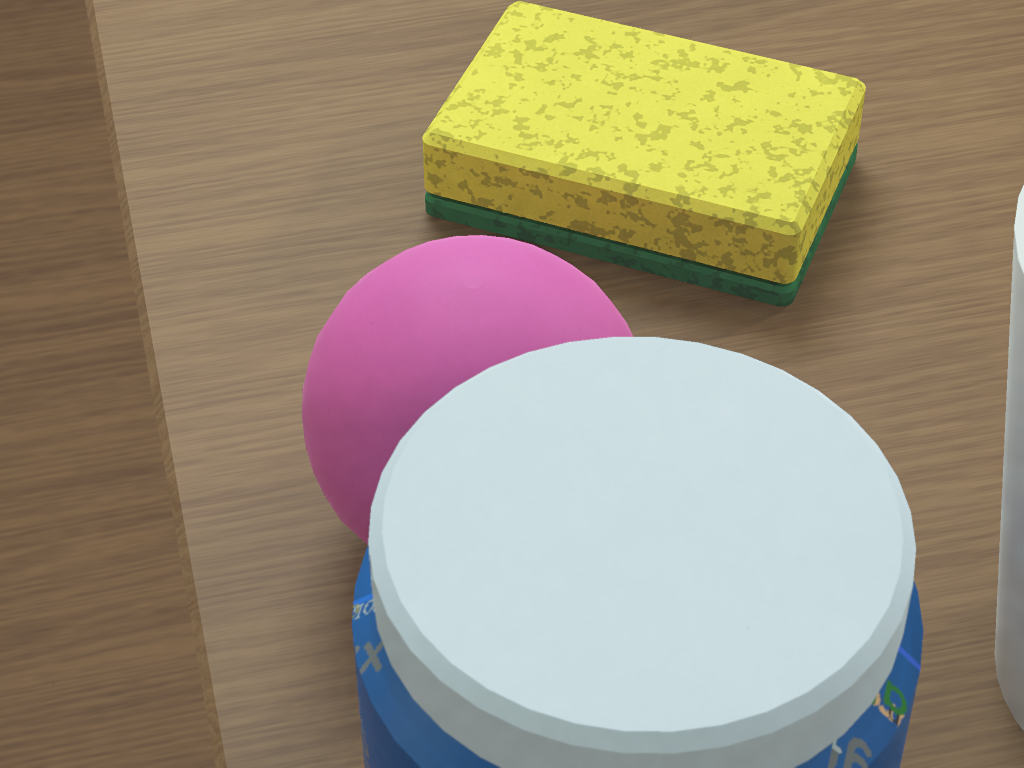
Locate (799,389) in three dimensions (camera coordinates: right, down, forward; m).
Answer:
(0.042, 0.001, 0.326)

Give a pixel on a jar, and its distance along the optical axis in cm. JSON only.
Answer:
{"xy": [637, 572], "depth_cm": 30.1}

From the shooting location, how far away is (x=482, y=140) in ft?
1.626

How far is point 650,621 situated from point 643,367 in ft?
0.157

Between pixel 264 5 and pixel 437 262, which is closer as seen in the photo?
pixel 437 262

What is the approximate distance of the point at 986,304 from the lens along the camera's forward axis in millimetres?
493

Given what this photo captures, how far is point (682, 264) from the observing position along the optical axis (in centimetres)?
49.4

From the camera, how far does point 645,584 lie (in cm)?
30.0

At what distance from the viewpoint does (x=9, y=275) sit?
151.5cm

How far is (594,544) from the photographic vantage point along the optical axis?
0.305m

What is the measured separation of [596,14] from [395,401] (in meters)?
0.205

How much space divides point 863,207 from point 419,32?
0.126 m

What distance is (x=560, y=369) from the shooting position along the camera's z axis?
1.079 ft

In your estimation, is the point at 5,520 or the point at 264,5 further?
the point at 5,520

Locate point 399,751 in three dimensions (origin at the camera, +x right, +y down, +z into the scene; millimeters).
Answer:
(-16, 51, 307)

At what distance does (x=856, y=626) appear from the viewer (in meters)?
0.295

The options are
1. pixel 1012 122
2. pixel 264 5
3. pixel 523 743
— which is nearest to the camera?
pixel 523 743

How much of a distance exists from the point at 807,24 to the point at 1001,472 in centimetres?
15.7
